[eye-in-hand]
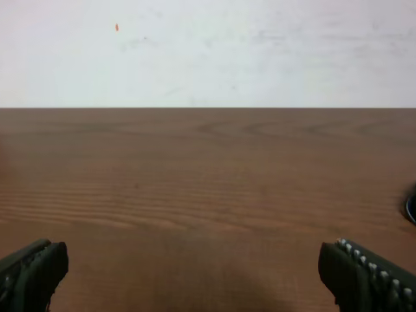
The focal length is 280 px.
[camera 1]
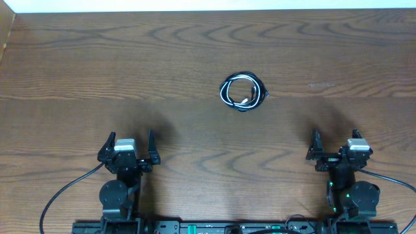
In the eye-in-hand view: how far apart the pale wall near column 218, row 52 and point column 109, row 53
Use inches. 8.7 in.
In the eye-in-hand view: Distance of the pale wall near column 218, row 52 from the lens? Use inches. 21.9 in.
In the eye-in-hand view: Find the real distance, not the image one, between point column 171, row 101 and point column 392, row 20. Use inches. 17.4 in.
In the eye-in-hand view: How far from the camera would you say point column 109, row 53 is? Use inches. 22.2 in.
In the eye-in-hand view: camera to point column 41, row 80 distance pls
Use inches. 23.6 in.
